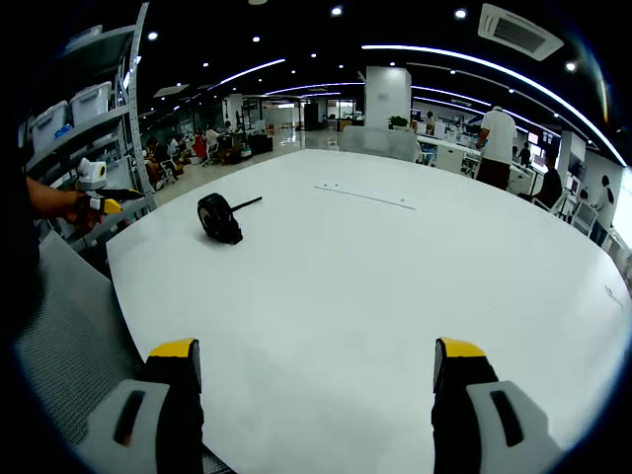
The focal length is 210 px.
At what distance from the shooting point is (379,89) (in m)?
4.082

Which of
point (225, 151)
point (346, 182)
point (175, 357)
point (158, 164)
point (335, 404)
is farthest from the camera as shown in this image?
point (225, 151)

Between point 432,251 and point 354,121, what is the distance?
18.572 ft

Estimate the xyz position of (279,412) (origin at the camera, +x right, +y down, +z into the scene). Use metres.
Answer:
(-0.037, 0.158, 0.146)

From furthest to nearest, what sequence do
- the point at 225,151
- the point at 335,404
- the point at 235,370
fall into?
the point at 225,151, the point at 235,370, the point at 335,404

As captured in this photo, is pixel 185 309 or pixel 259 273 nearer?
pixel 185 309

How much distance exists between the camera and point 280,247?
364mm

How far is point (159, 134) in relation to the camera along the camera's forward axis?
4.126m

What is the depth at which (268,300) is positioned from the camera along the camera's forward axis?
264mm

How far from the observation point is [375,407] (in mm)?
147

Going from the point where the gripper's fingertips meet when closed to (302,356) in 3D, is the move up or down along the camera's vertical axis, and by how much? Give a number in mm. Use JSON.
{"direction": "down", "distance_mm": 59}

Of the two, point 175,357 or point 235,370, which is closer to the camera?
point 175,357

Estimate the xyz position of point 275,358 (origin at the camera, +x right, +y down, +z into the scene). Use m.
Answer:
(-0.048, 0.123, 0.196)

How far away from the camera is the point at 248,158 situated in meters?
4.434

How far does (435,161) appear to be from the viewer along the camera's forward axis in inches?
97.26

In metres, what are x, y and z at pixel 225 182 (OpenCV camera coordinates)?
(-0.361, -0.238, 0.721)

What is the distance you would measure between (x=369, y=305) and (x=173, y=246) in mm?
407

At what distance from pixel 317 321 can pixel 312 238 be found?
0.591 ft

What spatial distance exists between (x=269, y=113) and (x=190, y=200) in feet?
19.864

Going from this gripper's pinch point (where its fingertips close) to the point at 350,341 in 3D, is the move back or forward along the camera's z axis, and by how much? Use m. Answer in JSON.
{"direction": "forward", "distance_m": 0.088}

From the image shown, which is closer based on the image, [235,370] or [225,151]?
[235,370]

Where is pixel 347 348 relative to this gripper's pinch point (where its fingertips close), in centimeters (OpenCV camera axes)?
(2.6, 5.2, 8.1)

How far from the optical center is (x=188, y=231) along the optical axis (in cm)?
42.3

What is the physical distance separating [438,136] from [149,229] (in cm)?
554.8

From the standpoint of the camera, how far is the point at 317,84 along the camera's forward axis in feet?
16.227

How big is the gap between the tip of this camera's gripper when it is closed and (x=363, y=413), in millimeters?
104

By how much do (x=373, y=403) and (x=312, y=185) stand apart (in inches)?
23.29
